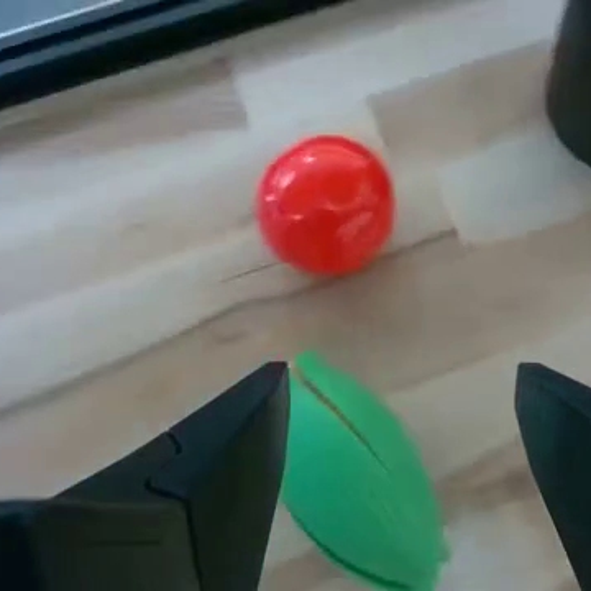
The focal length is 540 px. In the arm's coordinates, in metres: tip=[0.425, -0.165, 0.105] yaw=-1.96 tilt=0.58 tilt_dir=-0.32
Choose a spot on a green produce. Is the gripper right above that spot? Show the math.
Green produce: at (368, 481)
Going straight down, the gripper lands at: (404, 396)
Error right in the picture ≈ -0.012 m
Error up in the picture ≈ -0.028 m
Picture right, in the arm's axes = (cos(yaw), sin(yaw)) = (cos(-1.96), sin(-1.96)) = (-0.379, -0.925)
Picture up, in the arm's axes = (-sin(yaw), cos(yaw)) = (0.925, -0.379)
Move = error right · picture right + error up · picture up = -0.012 · (-0.379, -0.925) + (-0.028) · (0.925, -0.379) = (-0.021, 0.022) m
Goal = tip + move = (0.425, -0.165) + (-0.021, 0.022) = (0.404, -0.143) m
Length of the move = √((-0.021)² + 0.022²) = 0.030 m
Lined up (within 0.02 m)? 0.030 ≥ 0.02, so no
